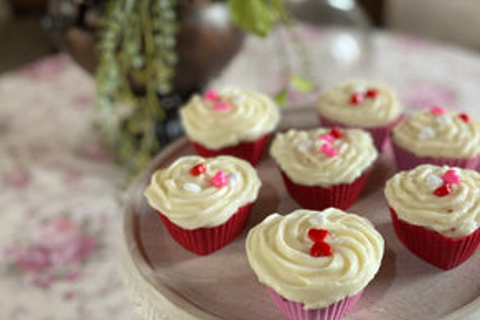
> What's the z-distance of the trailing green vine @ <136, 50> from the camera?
Roughly 71.5 cm
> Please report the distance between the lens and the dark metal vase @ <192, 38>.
Roughly 76.6 cm
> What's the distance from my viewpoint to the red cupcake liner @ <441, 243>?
Roughly 57.9 cm
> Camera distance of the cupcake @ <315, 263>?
Roughly 55.1 cm
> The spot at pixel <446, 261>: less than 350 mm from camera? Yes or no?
No
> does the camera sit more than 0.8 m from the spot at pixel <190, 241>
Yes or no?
No
